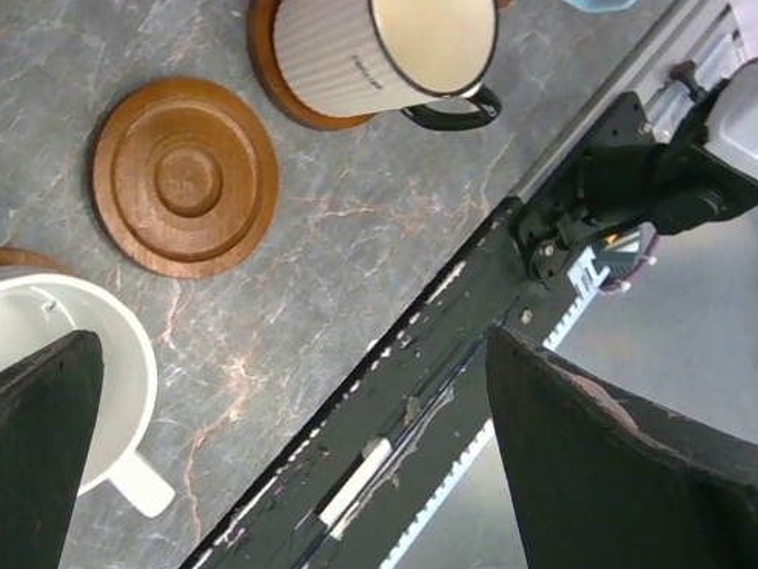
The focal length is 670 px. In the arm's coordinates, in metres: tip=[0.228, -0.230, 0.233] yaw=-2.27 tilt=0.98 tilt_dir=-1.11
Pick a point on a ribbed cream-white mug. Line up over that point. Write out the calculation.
Ribbed cream-white mug: at (412, 6)
Spot straight below the gripper: (123, 299)
Offset right in the picture ≈ 0.158 m
Offset up in the picture ≈ 0.146 m
Picture right, in the arm's axes = (cos(yaw), sin(yaw)) = (cos(-2.27), sin(-2.27)) = (-0.644, -0.765)
Picture up, in the arm's axes = (-sin(yaw), cos(yaw)) = (0.765, -0.644)
Move = offset right × picture right + offset up × picture up = 0.158 × (-0.644, -0.765) + 0.146 × (0.765, -0.644) = (0.010, -0.215) m
Goal = tip + move = (0.228, -0.230) + (0.010, -0.215) = (0.238, -0.445) m
Distance to move = √(0.010² + (-0.215)²) = 0.215 m
Lined up to begin with (within 0.02 m)? 0.215 ≥ 0.02, so no
